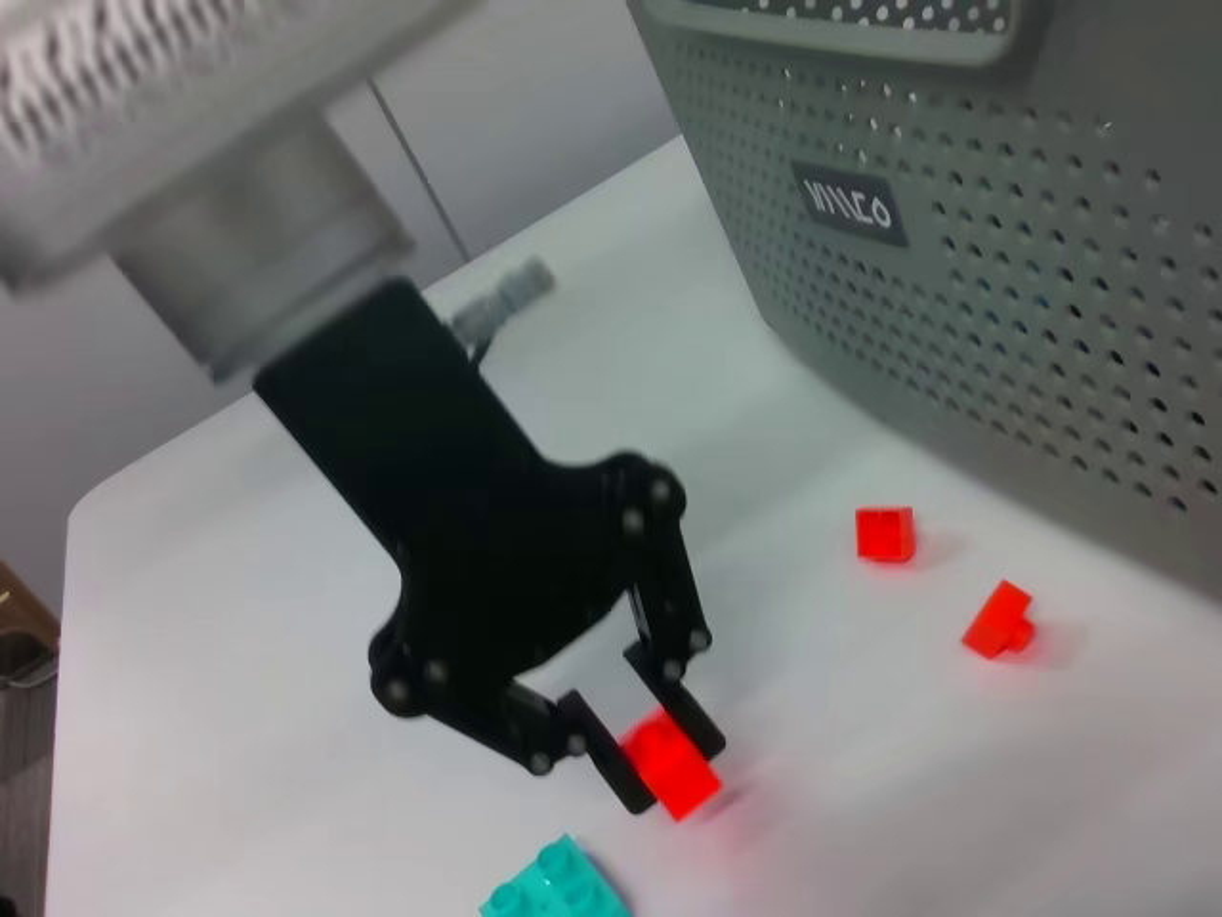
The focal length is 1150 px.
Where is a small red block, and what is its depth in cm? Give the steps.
Location: (999, 631)
Edge pixels: (986, 656), (1026, 593)
Span in pixels = √((1026 - 986)² + (656 - 593)²) = 75 px
Real span ≈ 2.0 cm
Depth = focal length × real span / span in pixels = 1150 × 2.0 / 75 = 30.7 cm
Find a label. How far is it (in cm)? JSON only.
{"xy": [850, 201], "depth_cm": 33.9}
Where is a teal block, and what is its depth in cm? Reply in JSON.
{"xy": [562, 883], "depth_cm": 31.0}
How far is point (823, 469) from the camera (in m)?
0.423
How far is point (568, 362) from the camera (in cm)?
57.7
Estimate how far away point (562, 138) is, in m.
0.794
